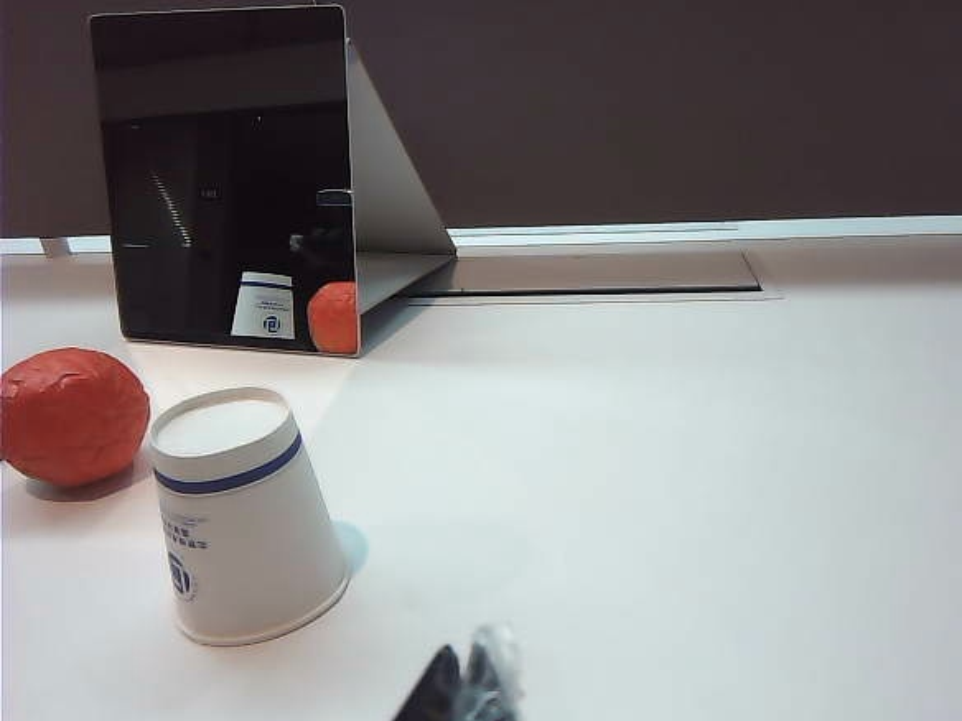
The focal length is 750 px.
If the frame stays fixed, which way must the picture move to put the cup @ (257, 560) in the centre, right or left? Answer: right
Reading the image from its left edge, does the cup @ (257, 560) come later than the orange ball @ (74, 407)? Answer: yes
The orange ball @ (74, 407) would end up on which side, left or right, if the picture were turned through 180°? Answer: right
Using top-left origin pixel coordinates, which of the orange ball @ (74, 407) or the cup @ (257, 560) has the maximum vertical coordinate? Answer: the cup
Sorting the orange ball @ (74, 407) and the cup @ (257, 560) by pixel row counted from the top, largest first, which ends up first in the list: the orange ball @ (74, 407) or the cup @ (257, 560)? Answer: the cup
